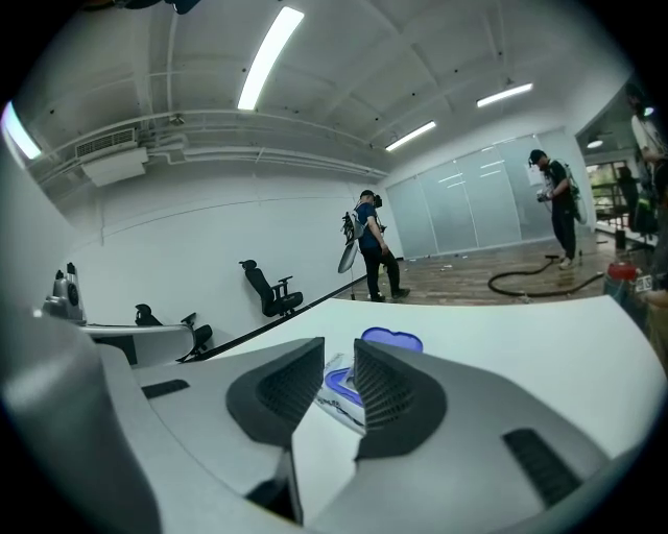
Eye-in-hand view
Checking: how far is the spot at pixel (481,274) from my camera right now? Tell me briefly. Measured from the camera, the spot at pixel (481,274) is 1.83m away.
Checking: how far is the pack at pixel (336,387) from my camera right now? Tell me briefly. Measured from the camera, the pack at pixel (336,387) is 0.17m away.
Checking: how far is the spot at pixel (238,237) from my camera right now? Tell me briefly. Measured from the camera, the spot at pixel (238,237) is 2.16m away.
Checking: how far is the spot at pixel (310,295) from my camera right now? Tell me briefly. Measured from the camera, the spot at pixel (310,295) is 2.79m away.
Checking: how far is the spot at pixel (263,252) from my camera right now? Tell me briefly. Measured from the camera, the spot at pixel (263,252) is 2.37m away.
